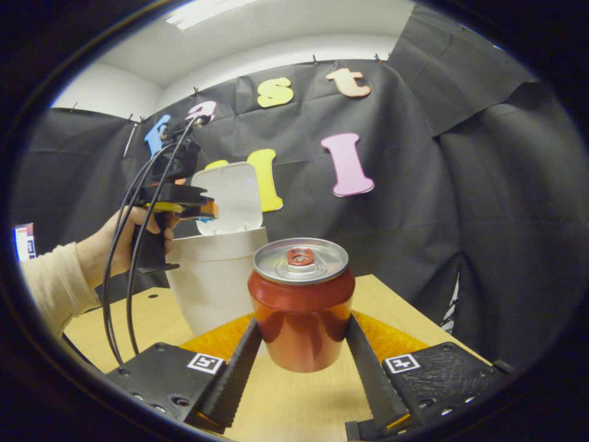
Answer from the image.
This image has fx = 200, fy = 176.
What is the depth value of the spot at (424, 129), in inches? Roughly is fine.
It's roughly 25in from the lens.
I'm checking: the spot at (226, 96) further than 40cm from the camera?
Yes.
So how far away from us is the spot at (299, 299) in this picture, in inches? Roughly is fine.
It's about 3in away.
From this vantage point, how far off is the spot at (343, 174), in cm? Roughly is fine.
Approximately 72cm.
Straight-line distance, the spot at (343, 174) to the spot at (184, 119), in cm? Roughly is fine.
Roughly 103cm in a straight line.
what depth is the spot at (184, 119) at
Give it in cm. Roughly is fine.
91cm.
